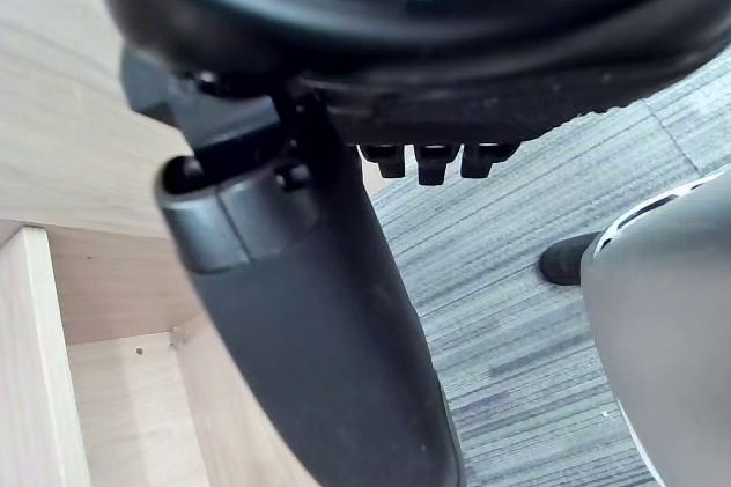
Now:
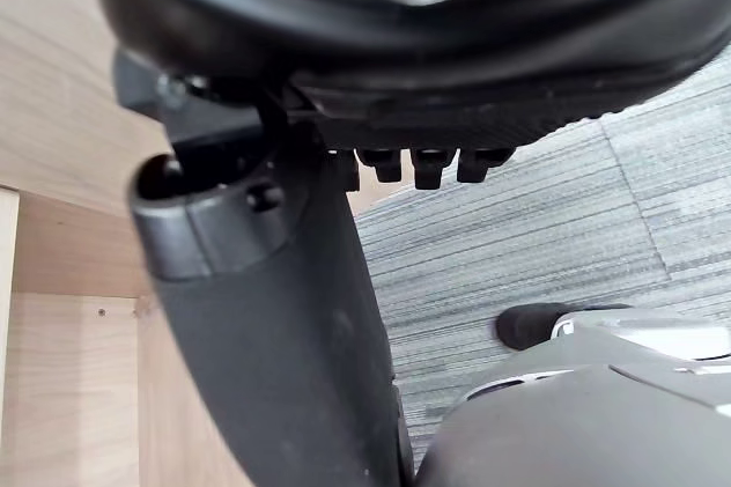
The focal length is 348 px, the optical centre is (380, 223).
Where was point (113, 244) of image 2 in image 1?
[144, 272]
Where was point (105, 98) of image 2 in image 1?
[120, 104]
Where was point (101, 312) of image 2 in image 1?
[139, 351]
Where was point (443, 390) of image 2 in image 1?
[502, 347]
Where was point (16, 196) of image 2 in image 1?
[44, 233]
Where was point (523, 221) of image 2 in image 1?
[543, 162]
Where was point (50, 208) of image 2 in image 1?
[78, 242]
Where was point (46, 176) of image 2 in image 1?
[71, 204]
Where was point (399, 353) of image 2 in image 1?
[448, 321]
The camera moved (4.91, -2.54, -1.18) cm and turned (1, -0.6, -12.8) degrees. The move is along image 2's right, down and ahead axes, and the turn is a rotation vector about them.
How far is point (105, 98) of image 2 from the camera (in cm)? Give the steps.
In image 1: (120, 104)
Lens distortion: small
With the camera's turn undone = (120, 104) rotated by (-1, 0.6, 12.8) degrees = (159, 58)
Disparity in x = 159 − 105 = 54 px
Pixels from centre = 159 − 380 = -221 px
Depth = (focal length × move right − pixels from centre × move ahead) / disparity = (348 × 4.91 − (-221) × (-1.18)) / 54 = (1708.68 − 260.78) / 54 = 1447.9 / 54 = 26.8 cm
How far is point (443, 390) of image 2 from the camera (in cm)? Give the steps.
In image 1: (502, 347)
Lens distortion: small
With the camera's turn undone = (502, 347) rotated by (-1, 0.6, 12.8) degrees = (475, 379)
Disparity in x = 475 − 443 = 32 px
Pixels from centre = 475 − 380 = 95 px
Depth = (focal length × move right − pixels from centre × move ahead) / disparity = (348 × 4.91 − 95 × (-1.18)) / 32 = (1708.68 − (-112.1)) / 32 = 1820.78 / 32 = 56.9 cm
